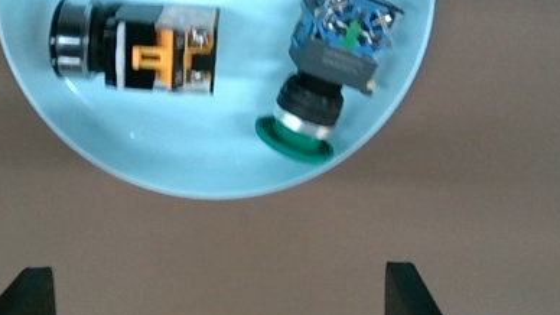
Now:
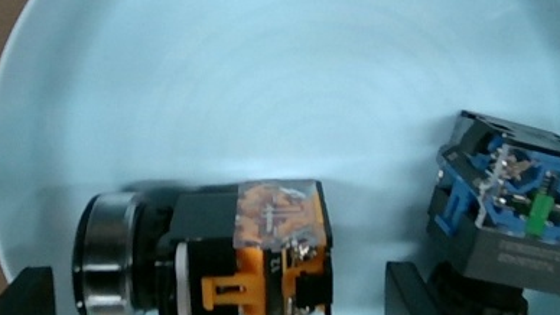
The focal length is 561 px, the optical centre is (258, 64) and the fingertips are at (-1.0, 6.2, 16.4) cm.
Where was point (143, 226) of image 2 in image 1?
[97, 16]
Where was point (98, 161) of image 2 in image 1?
out of view
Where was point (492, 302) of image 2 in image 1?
[315, 89]
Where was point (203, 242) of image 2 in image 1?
[136, 24]
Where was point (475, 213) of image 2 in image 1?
[312, 31]
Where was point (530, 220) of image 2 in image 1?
[346, 39]
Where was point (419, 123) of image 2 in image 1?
out of view
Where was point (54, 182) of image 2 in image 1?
out of view
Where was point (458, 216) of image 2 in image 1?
[304, 36]
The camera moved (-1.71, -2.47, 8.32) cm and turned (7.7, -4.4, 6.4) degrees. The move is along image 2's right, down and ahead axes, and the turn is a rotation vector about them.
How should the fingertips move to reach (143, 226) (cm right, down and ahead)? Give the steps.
Match in image 1: (97, 16)
Lens distortion: small
With the camera's turn undone = (97, 16) rotated by (-7.7, 4.4, -6.4) degrees = (143, 107)
Shift in y = 107 - 226 = -119 px
Pixels from centre = 107 - 64 = 43 px
Depth = (focal length * move down - pixels from centre * move ahead) / shift = (561 * (-2.47) - 43 * 8.32) / (-119) = (-1385.67 - 357.76) / (-119) = -1743.43 / (-119) = 14.7 cm
Right of the camera = (x - centre x) * depth / focal length = (143 - 258) * 14.7 / 561 = -3.0 cm
Down from the camera = (y - centre y) * depth / focal length = (226 - 64) * 14.7 / 561 = 4.2 cm
Offset = (right, down, depth) - fingertips = (-3.0, 4.2, 14.7) - (-1.0, 6.2, 16.4) = (-2.0, -2.0, -1.7) cm
Between the fingers? no
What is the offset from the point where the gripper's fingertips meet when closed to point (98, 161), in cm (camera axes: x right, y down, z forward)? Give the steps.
Match in image 1: out of view, so can't triangulate
Depth by eye ~ 16.7 cm
Right of the camera = (x - centre x) * depth / focal length = (98 - 258) * 16.7 / 561 = -4.8 cm
Down from the camera = (y - centre y) * depth / focal length = (161 - 64) * 16.7 / 561 = 2.9 cm
Offset = (right, down, depth) - fingertips = (-4.8, 2.9, 16.7) - (-1.0, 6.2, 16.4) = (-3.8, -3.3, 0.3) cm
Between the fingers? no
